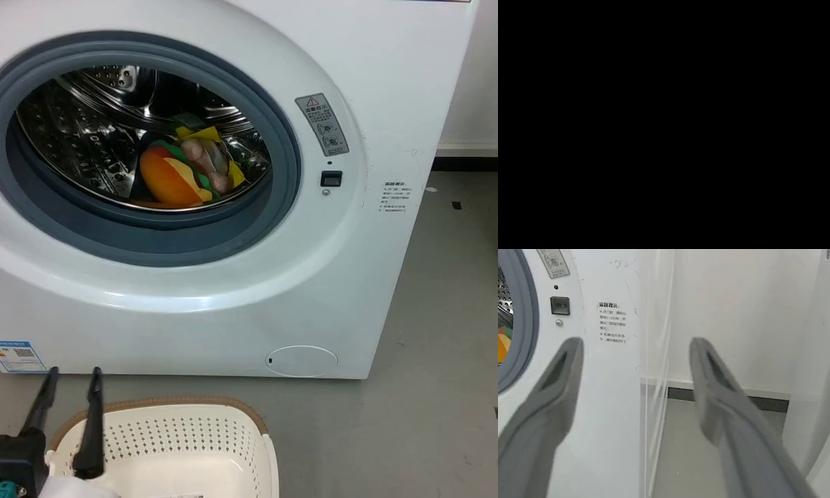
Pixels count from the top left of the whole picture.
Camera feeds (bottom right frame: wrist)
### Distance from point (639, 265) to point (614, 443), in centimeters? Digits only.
23.7

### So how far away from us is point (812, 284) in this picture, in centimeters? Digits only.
78.4

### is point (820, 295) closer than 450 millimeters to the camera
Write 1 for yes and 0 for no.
0

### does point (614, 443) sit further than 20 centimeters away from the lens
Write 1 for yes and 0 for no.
1

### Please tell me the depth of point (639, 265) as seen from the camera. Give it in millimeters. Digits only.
304

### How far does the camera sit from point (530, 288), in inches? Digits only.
14.0

